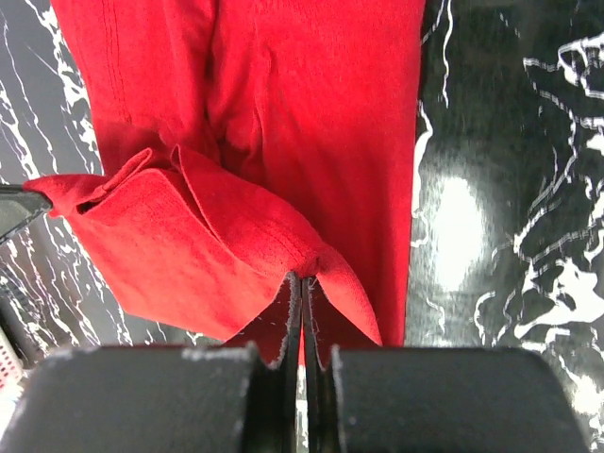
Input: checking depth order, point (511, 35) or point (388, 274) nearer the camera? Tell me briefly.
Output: The closer one is point (511, 35).
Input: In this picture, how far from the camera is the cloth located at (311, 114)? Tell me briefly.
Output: That's 20.3 centimetres.
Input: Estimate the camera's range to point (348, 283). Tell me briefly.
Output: It's roughly 17.7 centimetres from the lens.
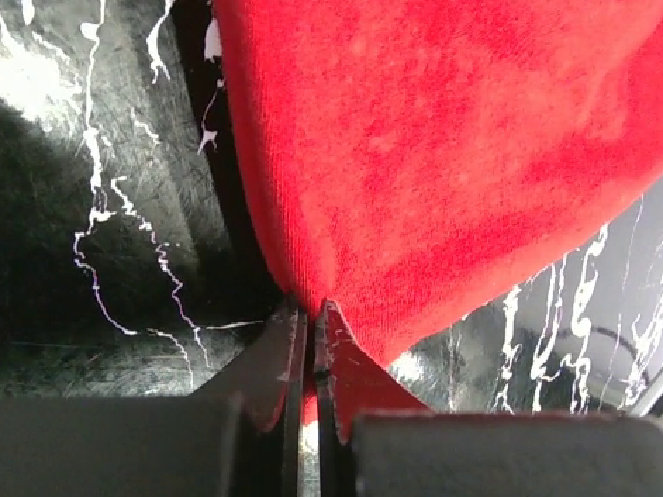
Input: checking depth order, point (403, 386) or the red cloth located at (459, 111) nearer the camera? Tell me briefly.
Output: The closer one is point (403, 386).
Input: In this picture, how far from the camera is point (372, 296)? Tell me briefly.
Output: That's 15.3 centimetres.
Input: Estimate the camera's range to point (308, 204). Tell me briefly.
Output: It's roughly 13.1 centimetres from the lens.
